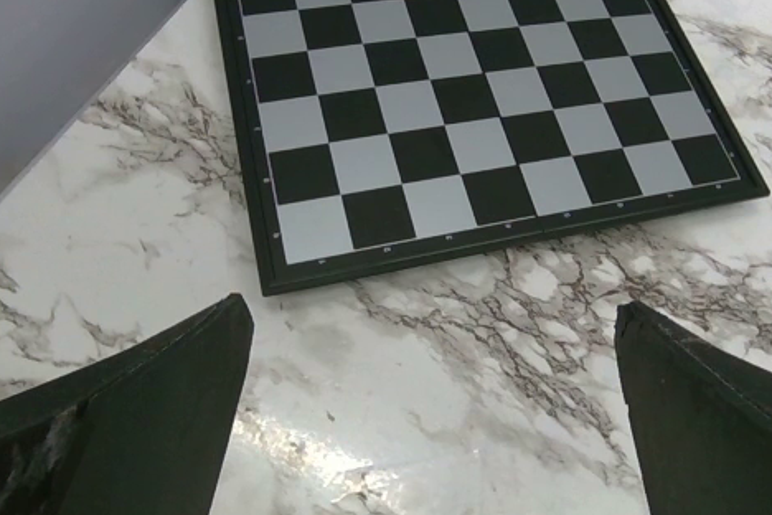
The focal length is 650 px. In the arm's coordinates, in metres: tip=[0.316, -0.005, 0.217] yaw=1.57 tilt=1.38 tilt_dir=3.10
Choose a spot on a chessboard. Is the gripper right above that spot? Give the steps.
Chessboard: at (466, 73)
Going straight down, the gripper lands at: (378, 465)
Gap right in the image ≈ 0.042 m
Gap up in the image ≈ 0.238 m
Image right, in the arm's axes = (cos(yaw), sin(yaw)) = (cos(1.57), sin(1.57)) = (0.001, 1.000)
Image up, in the arm's axes = (-sin(yaw), cos(yaw)) = (-1.000, 0.001)
Move = gap right · image right + gap up · image up = 0.042 · (0.001, 1.000) + 0.238 · (-1.000, 0.001) = (-0.238, 0.042) m
New position = tip + move = (0.316, -0.005) + (-0.238, 0.042) = (0.078, 0.037) m
Length of the move = √((-0.238)² + 0.042²) = 0.242 m
Lined up (within 0.02 m)? 0.242 ≥ 0.02, so no
